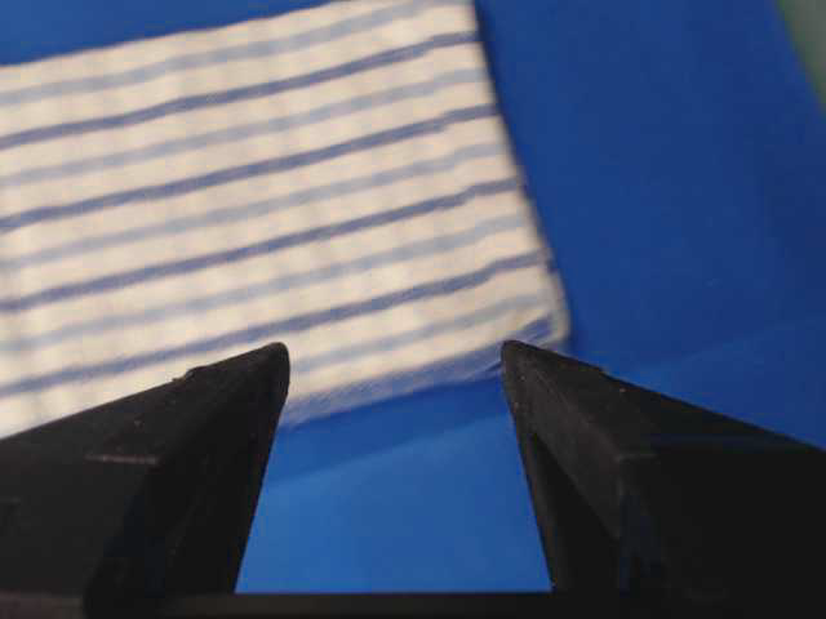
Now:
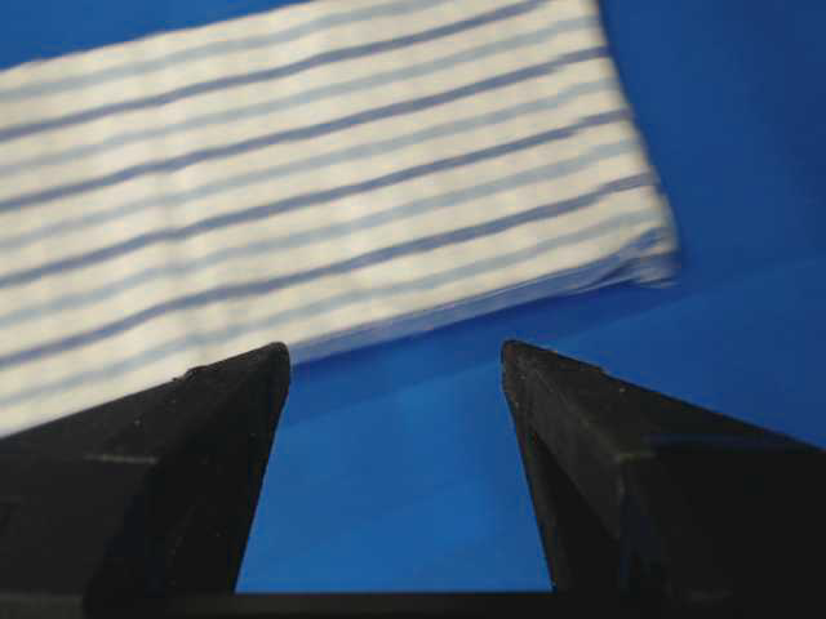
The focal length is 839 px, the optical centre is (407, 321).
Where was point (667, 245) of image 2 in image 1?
[563, 330]
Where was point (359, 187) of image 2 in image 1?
[224, 257]
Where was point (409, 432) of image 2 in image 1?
[279, 542]
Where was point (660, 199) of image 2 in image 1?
[552, 279]
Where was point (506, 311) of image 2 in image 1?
[387, 401]
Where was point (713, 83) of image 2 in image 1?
[605, 149]
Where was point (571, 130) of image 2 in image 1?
[458, 199]
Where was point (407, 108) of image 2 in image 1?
[279, 166]
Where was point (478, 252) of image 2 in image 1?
[356, 334]
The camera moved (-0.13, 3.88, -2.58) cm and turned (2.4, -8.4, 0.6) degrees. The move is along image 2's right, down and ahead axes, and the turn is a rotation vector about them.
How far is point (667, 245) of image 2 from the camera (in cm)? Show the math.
Match in image 1: (563, 330)
Lens distortion: small
Corrected for the turn = (563, 330) rotated by (-2.4, 8.4, -0.6) degrees = (695, 364)
Shift in y = 364 - 245 = 119 px
Pixels from centre = 364 - 321 = 43 px
Depth = (focal length * move down - pixels from centre * move ahead) / shift = (839 * 3.88 - 43 * (-2.58)) / 119 = (3255.32 - (-110.94)) / 119 = 3366.26 / 119 = 28.3 cm
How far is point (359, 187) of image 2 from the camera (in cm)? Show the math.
Match in image 1: (224, 257)
Lens distortion: small
Corrected for the turn = (224, 257) rotated by (-2.4, 8.4, -0.6) degrees = (350, 295)
Shift in y = 295 - 187 = 108 px
Pixels from centre = 295 - 321 = -26 px
Depth = (focal length * move down - pixels from centre * move ahead) / shift = (839 * 3.88 - (-26) * (-2.58)) / 108 = (3255.32 - 67.08) / 108 = 3188.24 / 108 = 29.5 cm
